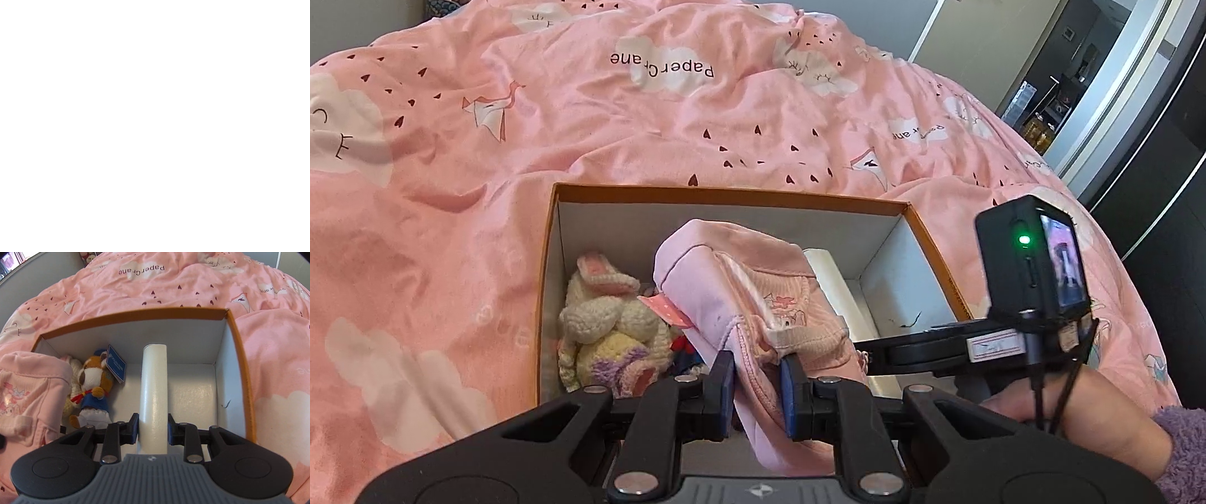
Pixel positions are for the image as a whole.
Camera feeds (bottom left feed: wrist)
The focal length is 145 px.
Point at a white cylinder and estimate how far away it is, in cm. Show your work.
Location: (153, 387)
Edge pixels: (140, 398), (167, 399)
Size in the image = √((167 − 140)² + (399 − 398)²) = 27 px
Physical size ≈ 2.5 cm
Depth = focal length × physical size / size in the image = 145 × 2.5 / 27 = 13.4 cm
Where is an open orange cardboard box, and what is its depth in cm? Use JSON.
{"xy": [240, 353], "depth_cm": 11.8}
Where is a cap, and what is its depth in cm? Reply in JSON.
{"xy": [29, 391], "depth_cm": 8.2}
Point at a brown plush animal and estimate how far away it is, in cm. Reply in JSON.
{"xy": [95, 385], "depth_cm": 19.4}
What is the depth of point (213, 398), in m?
0.206
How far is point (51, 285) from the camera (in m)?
1.088
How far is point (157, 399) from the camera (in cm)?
12.6
